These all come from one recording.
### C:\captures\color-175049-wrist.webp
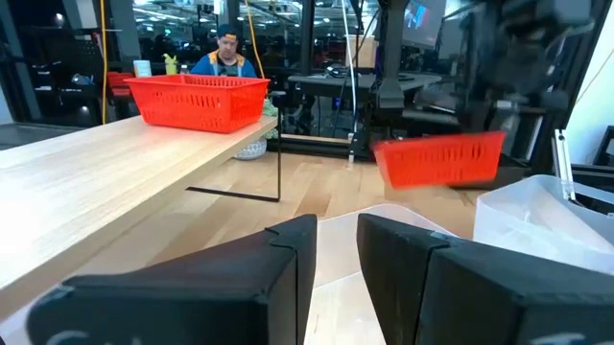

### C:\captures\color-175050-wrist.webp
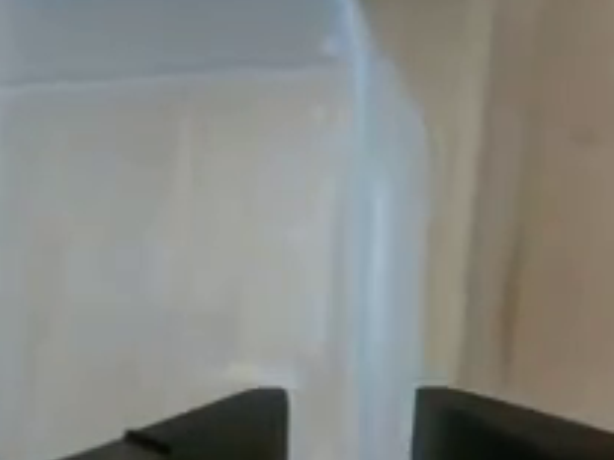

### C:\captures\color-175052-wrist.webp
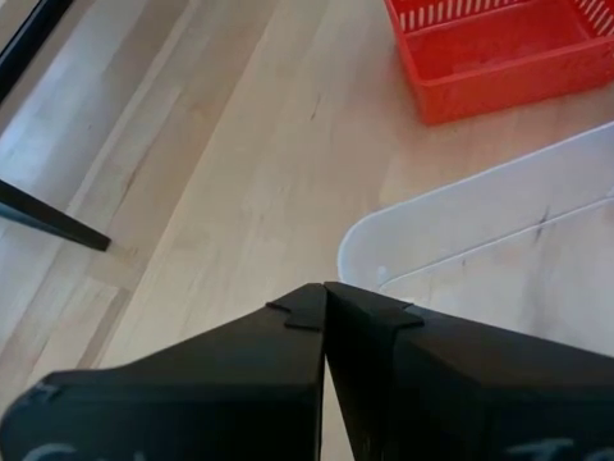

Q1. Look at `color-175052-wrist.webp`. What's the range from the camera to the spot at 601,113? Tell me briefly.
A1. The depth is 0.29 m.

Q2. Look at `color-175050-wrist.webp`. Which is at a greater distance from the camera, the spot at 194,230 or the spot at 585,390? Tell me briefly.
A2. The spot at 585,390 is further away.

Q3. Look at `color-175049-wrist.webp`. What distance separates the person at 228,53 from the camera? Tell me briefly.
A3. 2.36 m.

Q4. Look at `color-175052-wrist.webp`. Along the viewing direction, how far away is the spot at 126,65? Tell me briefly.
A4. Somewhere near 0.37 m.

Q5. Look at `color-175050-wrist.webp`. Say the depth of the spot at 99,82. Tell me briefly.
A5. 0.29 m, roughly.

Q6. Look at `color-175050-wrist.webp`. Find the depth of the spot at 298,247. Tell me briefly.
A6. It's roughly 0.26 m from the lens.

